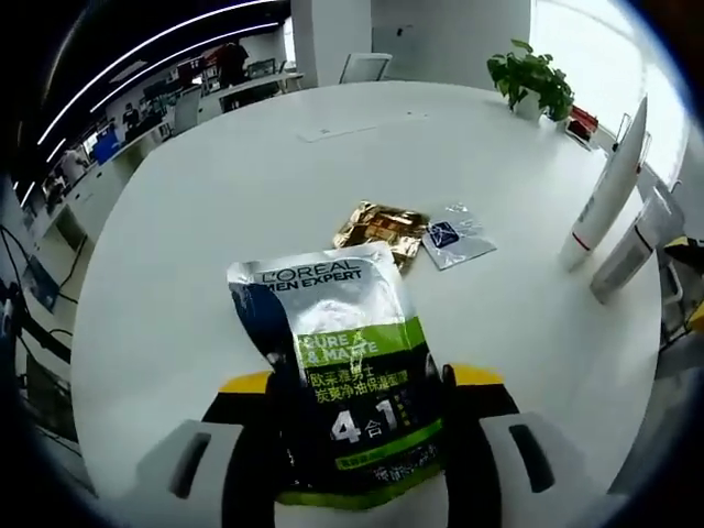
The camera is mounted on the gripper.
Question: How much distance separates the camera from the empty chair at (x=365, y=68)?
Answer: Looks like 864 mm.

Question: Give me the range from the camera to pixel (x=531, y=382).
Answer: It's about 106 mm away.

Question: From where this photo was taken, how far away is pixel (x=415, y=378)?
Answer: Pixel (x=415, y=378) sits about 105 mm away.

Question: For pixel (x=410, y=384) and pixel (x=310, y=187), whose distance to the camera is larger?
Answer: The more distant is pixel (x=310, y=187).

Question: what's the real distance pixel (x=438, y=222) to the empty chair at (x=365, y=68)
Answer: Close to 1152 mm.

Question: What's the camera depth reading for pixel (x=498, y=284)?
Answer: It's roughly 155 mm from the lens.

